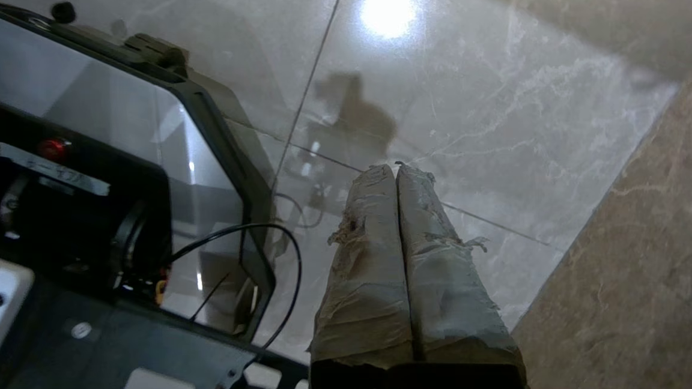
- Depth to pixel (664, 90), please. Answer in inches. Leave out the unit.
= 24.1
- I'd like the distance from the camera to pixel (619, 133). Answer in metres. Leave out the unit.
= 0.639
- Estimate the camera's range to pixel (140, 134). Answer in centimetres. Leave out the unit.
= 44.4
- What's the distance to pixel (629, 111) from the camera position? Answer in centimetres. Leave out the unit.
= 62.6
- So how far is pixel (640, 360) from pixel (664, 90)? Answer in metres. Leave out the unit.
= 0.432
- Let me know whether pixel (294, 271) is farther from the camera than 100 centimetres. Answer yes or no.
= No.
